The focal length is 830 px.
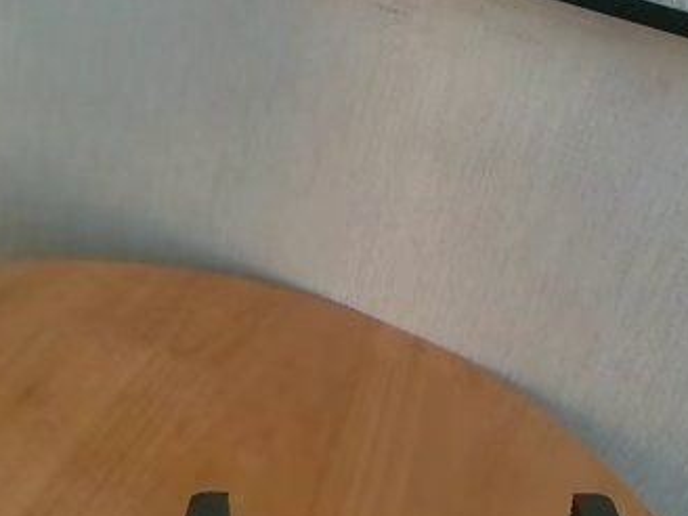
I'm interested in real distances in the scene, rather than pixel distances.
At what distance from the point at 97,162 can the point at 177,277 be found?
132 mm

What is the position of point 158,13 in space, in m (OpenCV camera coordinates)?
(-0.127, -0.166, 0.573)

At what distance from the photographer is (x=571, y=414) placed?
1.764 feet

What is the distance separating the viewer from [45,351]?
18.93 inches

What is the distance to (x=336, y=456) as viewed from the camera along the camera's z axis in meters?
0.447

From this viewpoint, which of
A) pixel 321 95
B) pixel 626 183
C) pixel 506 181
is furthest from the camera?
pixel 321 95

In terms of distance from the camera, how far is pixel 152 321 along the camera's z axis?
52.7cm

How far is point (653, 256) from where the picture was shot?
47.9cm

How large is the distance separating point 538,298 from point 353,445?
155 millimetres

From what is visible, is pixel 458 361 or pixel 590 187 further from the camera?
pixel 458 361

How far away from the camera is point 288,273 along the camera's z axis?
1.978ft

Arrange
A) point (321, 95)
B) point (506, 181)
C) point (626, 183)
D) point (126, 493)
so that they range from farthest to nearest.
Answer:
point (321, 95), point (506, 181), point (626, 183), point (126, 493)

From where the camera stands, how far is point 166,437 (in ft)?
1.428

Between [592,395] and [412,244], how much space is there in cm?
15.2

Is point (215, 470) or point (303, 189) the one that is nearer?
point (215, 470)

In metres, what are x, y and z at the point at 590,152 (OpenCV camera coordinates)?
(0.141, -0.060, 0.476)

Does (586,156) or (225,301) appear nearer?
(586,156)

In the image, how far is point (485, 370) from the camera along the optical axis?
0.554 m

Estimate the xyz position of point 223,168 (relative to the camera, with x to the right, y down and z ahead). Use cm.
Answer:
(-8.6, -6.3, 59.7)

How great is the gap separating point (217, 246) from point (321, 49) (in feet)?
0.575

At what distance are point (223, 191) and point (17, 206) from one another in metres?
0.205

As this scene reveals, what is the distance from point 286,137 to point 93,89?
16.4cm

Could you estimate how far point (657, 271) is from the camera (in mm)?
481
